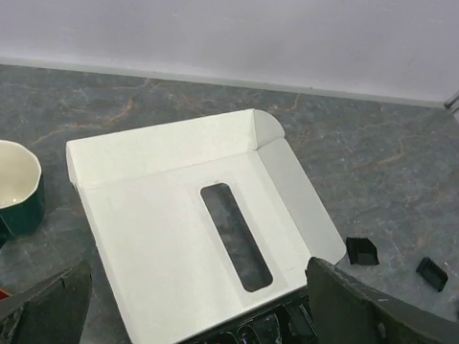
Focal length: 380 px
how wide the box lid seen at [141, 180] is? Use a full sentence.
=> The box lid seen at [141, 180] has a width of 279 mm.
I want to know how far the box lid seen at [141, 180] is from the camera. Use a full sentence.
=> The distance from the camera to the box lid seen at [141, 180] is 483 mm.
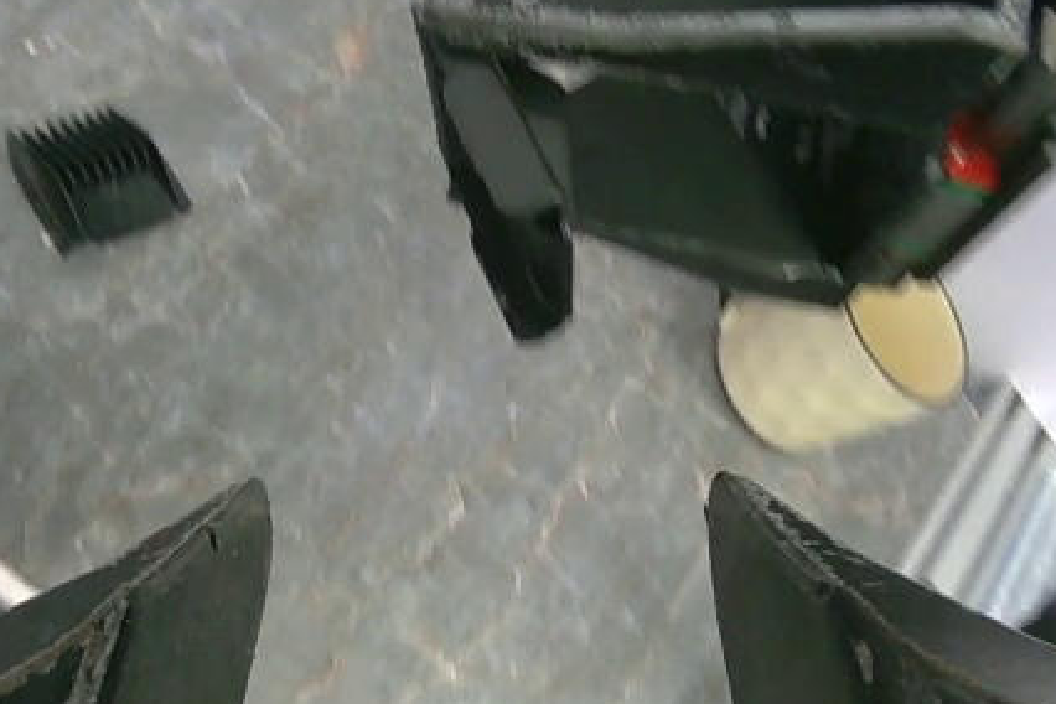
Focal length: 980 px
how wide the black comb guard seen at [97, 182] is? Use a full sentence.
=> The black comb guard seen at [97, 182] has a width of 48 mm.
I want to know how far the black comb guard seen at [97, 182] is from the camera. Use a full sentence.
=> The distance from the camera to the black comb guard seen at [97, 182] is 332 mm.
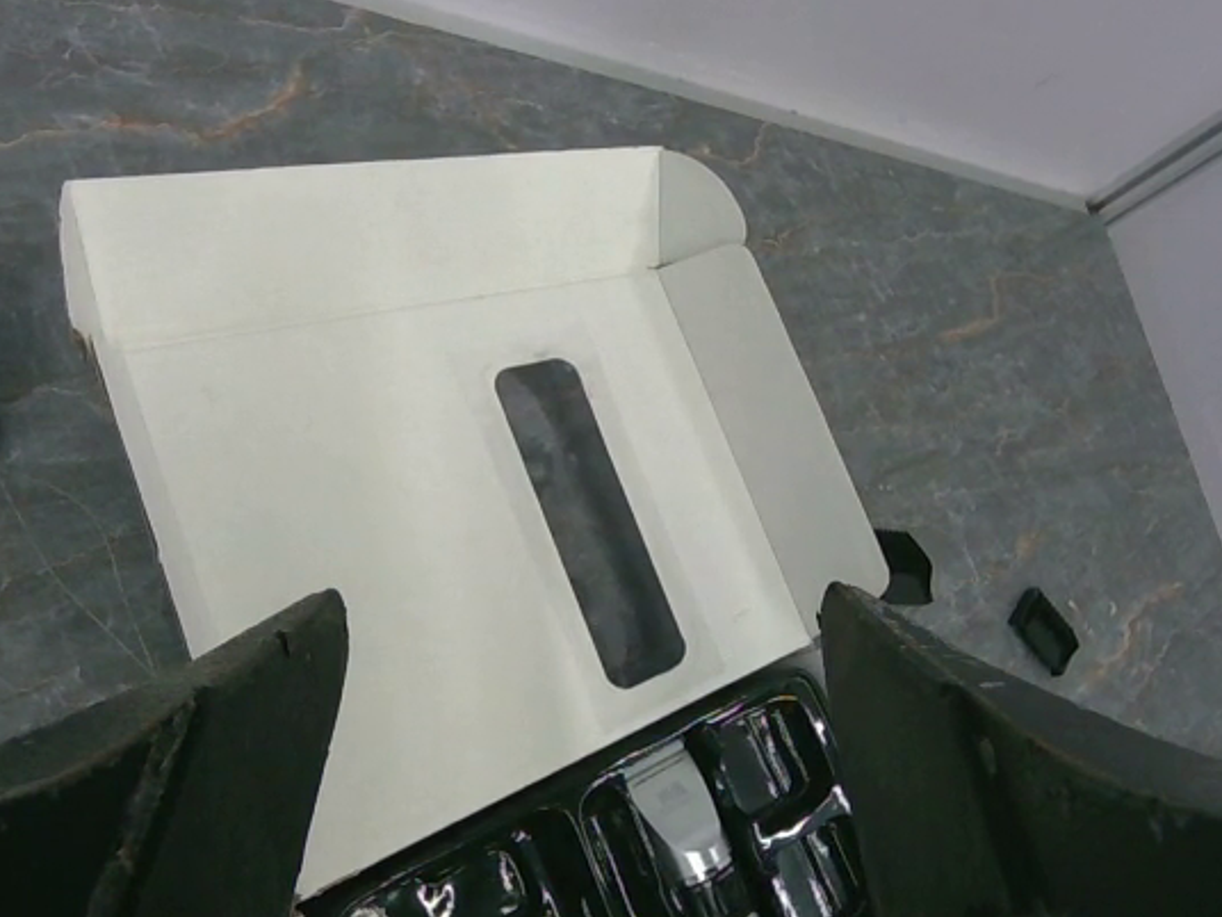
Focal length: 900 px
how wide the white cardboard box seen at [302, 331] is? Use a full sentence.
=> The white cardboard box seen at [302, 331] has a width of 282 mm.
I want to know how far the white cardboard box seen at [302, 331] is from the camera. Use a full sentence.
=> The distance from the camera to the white cardboard box seen at [302, 331] is 363 mm.
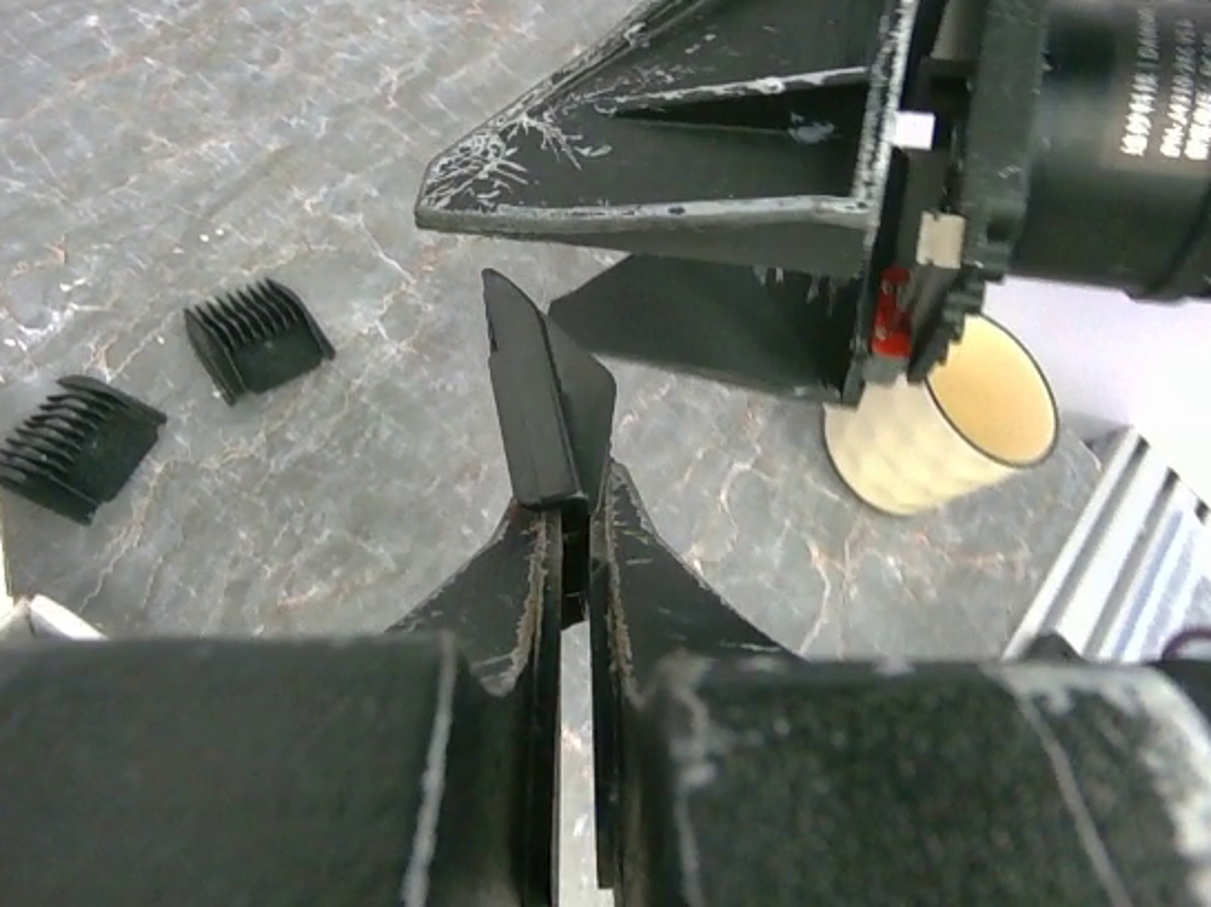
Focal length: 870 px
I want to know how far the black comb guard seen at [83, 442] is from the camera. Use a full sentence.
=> The distance from the camera to the black comb guard seen at [83, 442] is 322 mm.
